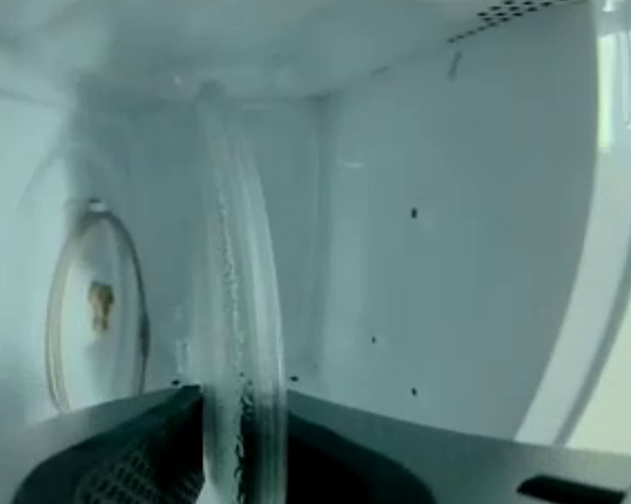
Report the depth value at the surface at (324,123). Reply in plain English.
Maybe 264 mm.

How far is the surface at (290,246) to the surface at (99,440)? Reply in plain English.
roughly 228 mm

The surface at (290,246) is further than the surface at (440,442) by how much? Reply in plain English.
It's 209 mm deeper.

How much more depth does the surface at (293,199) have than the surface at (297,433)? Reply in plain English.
By about 194 mm.

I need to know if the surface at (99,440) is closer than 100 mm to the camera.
yes

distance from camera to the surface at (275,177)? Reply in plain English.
It's 266 mm away.

